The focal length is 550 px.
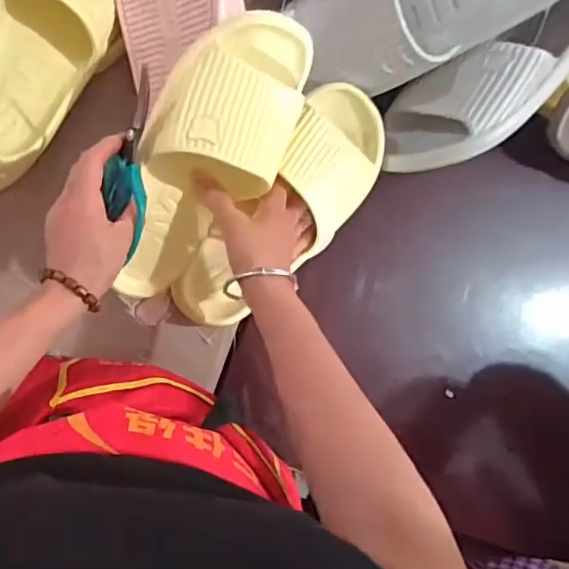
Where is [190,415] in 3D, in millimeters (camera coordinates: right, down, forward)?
(-69, 92, 381)

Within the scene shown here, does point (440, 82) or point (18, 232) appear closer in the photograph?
point (18, 232)

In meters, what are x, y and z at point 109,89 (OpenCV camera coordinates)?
(-0.177, -0.195, 0.524)

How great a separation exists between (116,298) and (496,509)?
0.441 metres

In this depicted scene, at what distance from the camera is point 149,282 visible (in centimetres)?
47.7

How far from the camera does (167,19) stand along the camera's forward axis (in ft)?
1.512

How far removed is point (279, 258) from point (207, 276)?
2.87 inches

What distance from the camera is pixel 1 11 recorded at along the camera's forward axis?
42.1 cm

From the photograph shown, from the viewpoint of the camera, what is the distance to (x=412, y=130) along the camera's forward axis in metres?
0.580

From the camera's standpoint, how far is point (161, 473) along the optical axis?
28.4cm

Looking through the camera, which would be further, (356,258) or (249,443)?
(356,258)

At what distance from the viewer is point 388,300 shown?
1.995 ft

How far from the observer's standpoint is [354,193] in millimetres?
543

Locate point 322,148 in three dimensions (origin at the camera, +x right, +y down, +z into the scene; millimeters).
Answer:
(25, -119, 505)

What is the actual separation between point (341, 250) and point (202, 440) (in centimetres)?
30.2

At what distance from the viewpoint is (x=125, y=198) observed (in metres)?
0.417

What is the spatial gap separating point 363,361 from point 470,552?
0.779ft

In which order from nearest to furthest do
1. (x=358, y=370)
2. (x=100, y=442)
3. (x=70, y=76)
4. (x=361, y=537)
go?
(x=100, y=442) < (x=361, y=537) < (x=70, y=76) < (x=358, y=370)

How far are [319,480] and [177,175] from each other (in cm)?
26.4

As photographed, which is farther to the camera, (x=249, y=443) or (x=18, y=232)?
(x=18, y=232)

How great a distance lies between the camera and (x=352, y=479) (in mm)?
363

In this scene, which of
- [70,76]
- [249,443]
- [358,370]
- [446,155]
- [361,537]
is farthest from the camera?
[358,370]

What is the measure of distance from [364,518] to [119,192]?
283 mm
